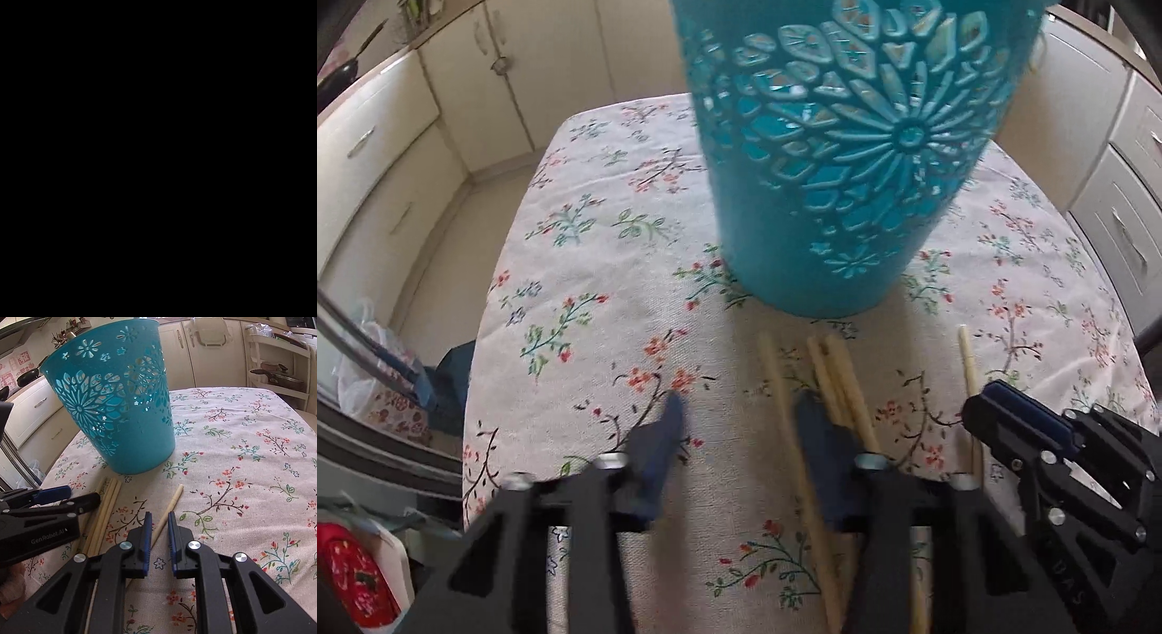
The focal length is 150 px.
**Distance, the lone chopstick at pixel <175, 498> to the spot at pixel <172, 458>?**
2.3 inches

**Compare the lone chopstick at pixel <175, 498> with the spot at pixel <172, 458>: which one is closer to the camera?**
The lone chopstick at pixel <175, 498>

**Which one is more distant from the lens: the spot at pixel <209, 524> or the spot at pixel <179, 444>?**
The spot at pixel <179, 444>

**I'd like to know the distance between the spot at pixel <209, 524> and the spot at pixel <140, 575>.**
2.9 inches

**If I'm looking through this camera, how far away is the spot at pixel <266, 432>?**
6.7 inches

**Compute the norm of the vector from the spot at pixel <266, 432> to the spot at pixel <173, 510>.**
6.9 inches

**Is the gap between the camera and the spot at pixel <140, 575> smaller than 1 inch? (yes/no)**
No

**Depth reading at the spot at pixel <173, 510>?**
5.3 inches

